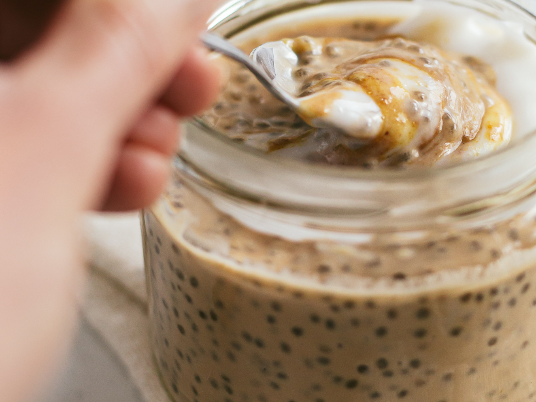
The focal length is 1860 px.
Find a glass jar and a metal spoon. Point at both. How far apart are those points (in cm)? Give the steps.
Glass jar: pixel (389, 250), depth ≈ 31.8 cm
Metal spoon: pixel (312, 106), depth ≈ 32.9 cm
Gap across the image ≈ 2.8 cm
Depth gap = 32.9 - 31.8 = 1.1 cm
Straight-line distance = √(gap across the image² + depth gap²) = √(2.8² + 1.1²) = 3.0 cm
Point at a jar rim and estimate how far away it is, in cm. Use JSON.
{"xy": [446, 176], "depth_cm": 30.8}
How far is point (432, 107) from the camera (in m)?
0.336
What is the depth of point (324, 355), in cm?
32.2
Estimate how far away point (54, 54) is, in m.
0.269
